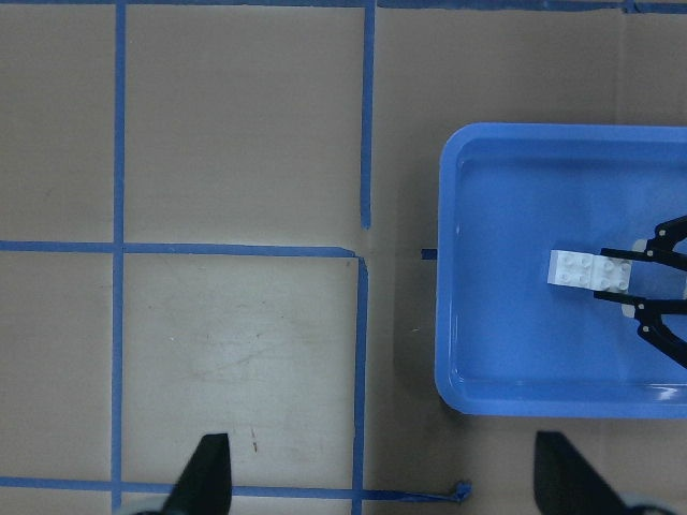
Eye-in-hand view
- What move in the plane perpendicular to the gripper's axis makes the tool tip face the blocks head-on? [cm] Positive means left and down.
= [-20.2, -1.5]
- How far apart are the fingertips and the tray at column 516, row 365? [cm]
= 36.1
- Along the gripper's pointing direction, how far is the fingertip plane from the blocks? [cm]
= 30.4
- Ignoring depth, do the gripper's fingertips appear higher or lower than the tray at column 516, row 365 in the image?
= lower
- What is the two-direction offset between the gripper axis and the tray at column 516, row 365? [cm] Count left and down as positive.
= [-15.1, 8.2]
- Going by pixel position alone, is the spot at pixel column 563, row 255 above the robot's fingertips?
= yes
